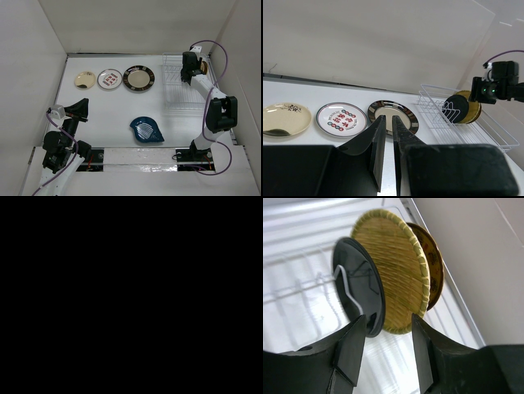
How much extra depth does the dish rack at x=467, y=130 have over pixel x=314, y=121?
about 28.7 cm
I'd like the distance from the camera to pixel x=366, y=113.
about 65.5 cm
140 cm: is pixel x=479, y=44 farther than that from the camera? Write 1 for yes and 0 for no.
0
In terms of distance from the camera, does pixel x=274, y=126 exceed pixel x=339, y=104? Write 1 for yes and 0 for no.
0
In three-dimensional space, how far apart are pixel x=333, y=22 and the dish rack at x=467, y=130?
about 79.2 cm
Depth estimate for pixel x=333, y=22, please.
about 61.9 cm
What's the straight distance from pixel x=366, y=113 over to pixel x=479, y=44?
about 78.6 cm
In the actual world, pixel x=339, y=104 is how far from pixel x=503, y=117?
about 82.2 cm
